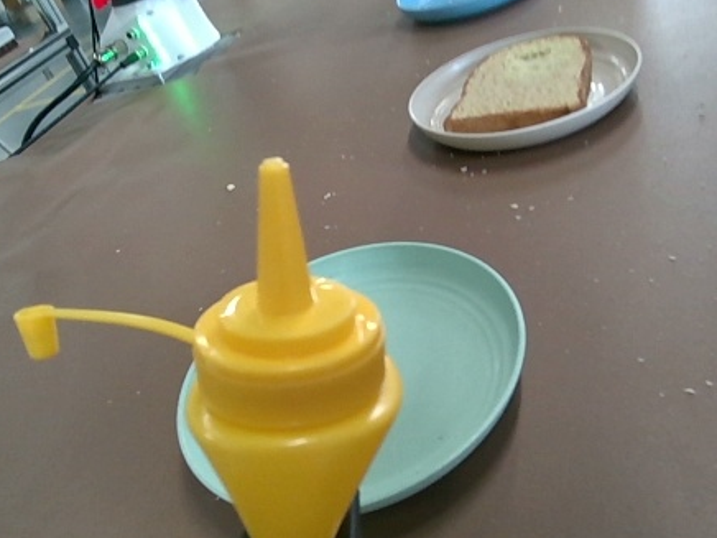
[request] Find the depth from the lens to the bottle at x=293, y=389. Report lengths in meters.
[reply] Estimated at 0.107 m.
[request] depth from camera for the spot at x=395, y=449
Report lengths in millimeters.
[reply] The spot at x=395, y=449 sits about 313 mm away.
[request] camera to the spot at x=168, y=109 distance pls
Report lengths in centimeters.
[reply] It's 90.1 cm away.
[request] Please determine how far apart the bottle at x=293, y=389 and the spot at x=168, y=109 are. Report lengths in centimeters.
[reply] Roughly 86.9 cm.
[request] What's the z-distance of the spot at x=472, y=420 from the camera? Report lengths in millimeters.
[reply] It's about 308 mm away.
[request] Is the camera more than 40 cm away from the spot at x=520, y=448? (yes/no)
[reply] No
